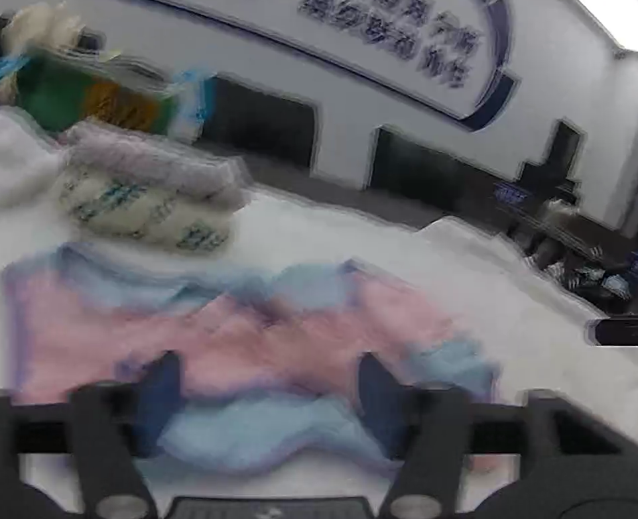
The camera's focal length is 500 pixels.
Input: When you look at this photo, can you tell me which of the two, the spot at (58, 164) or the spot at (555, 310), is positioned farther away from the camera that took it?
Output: the spot at (555, 310)
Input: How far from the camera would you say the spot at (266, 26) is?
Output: 2.59 m
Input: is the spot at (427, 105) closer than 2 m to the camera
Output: no
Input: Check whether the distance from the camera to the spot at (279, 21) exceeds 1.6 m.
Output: yes
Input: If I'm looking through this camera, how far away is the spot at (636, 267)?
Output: 2.26 m
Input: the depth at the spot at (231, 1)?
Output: 2.44 m
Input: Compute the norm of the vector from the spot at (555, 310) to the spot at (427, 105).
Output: 2.68 m
